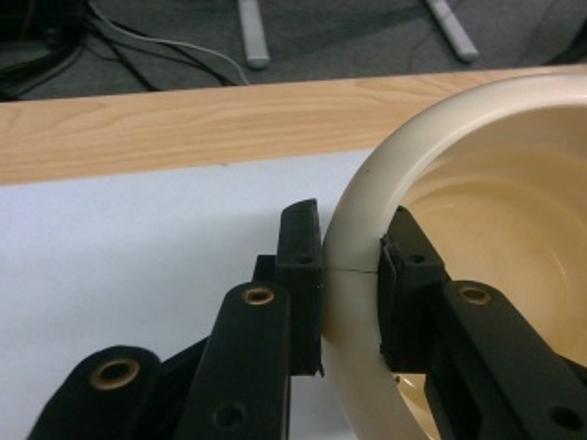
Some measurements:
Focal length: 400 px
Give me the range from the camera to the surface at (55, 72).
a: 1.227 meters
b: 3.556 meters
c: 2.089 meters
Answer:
a: 1.227 meters
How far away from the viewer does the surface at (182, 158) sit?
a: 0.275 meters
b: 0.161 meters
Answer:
a: 0.275 meters
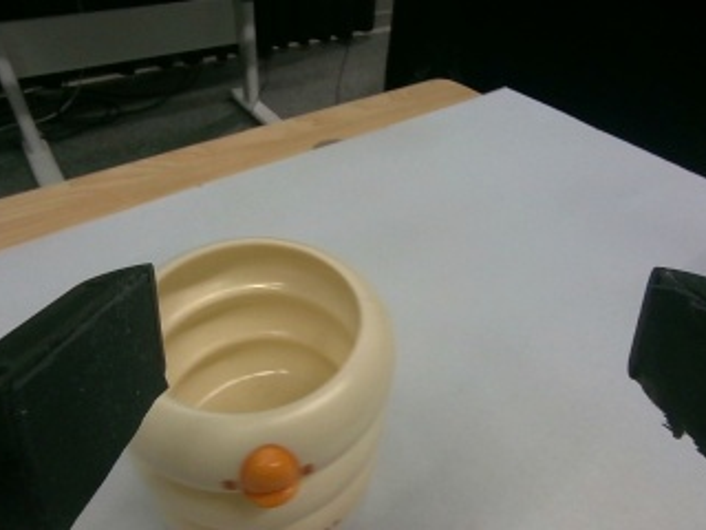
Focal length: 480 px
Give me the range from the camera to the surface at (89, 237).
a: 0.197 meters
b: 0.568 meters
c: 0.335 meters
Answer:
c: 0.335 meters
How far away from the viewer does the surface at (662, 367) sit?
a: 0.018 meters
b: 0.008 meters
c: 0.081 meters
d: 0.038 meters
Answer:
c: 0.081 meters
